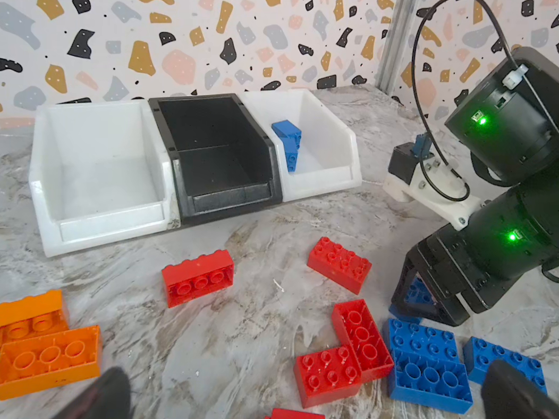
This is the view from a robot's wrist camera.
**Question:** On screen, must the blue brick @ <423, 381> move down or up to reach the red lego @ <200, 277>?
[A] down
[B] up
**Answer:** B

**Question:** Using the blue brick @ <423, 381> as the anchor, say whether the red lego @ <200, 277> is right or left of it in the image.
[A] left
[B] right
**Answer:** A

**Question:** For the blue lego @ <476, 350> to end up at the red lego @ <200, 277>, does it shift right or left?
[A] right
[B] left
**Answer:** B

